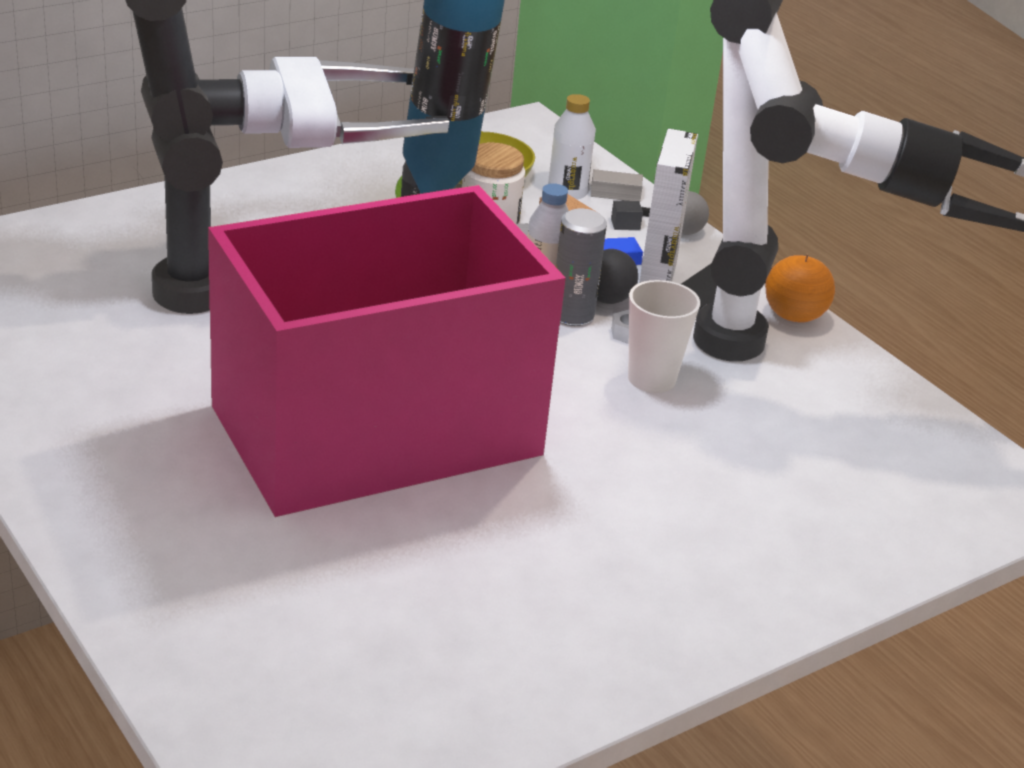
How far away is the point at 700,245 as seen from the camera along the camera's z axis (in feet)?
7.22

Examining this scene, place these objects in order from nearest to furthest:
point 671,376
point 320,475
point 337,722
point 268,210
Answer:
1. point 337,722
2. point 320,475
3. point 671,376
4. point 268,210

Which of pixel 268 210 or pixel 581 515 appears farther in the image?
pixel 268 210

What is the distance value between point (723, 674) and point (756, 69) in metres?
0.63

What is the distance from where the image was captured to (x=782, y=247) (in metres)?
3.80

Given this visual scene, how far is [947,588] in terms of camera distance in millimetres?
1677

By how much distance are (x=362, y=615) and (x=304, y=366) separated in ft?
0.78

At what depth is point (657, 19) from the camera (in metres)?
3.64

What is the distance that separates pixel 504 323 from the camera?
65.80 inches

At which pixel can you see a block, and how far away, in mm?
(616,185), 2270 mm

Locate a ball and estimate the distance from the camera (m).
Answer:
[616,276], 2.017 m

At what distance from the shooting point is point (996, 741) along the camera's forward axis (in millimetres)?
2592

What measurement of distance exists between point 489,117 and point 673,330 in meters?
0.71

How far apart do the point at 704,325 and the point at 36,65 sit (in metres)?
0.90

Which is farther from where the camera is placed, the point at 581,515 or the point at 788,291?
the point at 788,291

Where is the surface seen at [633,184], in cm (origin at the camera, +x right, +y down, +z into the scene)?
(16.2, -26.7, 226.8)

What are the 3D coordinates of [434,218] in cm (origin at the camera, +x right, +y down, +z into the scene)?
(-8.2, -17.6, 180.1)

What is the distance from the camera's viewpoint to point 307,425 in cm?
163.0

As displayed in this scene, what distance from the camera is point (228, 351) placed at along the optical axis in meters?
1.72
